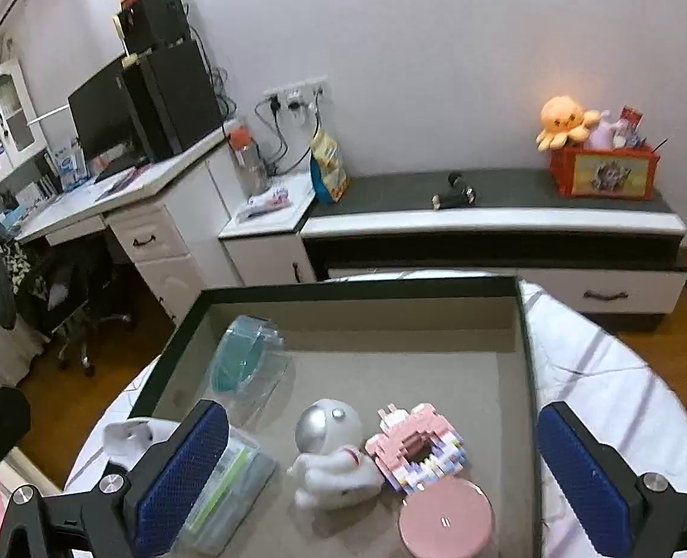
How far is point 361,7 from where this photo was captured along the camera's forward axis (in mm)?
946

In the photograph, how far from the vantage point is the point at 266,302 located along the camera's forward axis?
32.3 centimetres

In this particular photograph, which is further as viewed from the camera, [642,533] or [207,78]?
[207,78]

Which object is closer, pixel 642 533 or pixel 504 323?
pixel 642 533

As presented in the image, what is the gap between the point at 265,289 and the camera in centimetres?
31.6

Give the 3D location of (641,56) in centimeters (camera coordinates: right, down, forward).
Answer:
(92.6, -75.3, 73.0)

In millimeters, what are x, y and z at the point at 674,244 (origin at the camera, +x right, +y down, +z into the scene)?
(968, -121, 765)

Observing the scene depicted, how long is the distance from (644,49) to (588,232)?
2.316 feet

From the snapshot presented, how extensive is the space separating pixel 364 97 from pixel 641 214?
961 mm

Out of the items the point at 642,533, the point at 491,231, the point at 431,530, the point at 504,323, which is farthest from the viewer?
the point at 491,231

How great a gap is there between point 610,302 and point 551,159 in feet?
1.661

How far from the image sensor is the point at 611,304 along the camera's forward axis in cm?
93.3

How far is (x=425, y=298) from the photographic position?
0.278 metres

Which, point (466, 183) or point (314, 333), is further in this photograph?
point (466, 183)

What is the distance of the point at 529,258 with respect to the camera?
0.961 metres

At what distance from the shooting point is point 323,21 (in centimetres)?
100.6

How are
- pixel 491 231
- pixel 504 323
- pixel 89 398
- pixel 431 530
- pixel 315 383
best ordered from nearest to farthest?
pixel 431 530 < pixel 504 323 < pixel 315 383 < pixel 491 231 < pixel 89 398

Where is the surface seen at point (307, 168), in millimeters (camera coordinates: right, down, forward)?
(-142, -425, 1382)

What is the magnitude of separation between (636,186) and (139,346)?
2110 millimetres

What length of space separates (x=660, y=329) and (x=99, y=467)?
147.4 cm

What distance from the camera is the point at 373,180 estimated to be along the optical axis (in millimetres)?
1299

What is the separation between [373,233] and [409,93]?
505 mm

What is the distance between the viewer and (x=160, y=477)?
6.9 centimetres
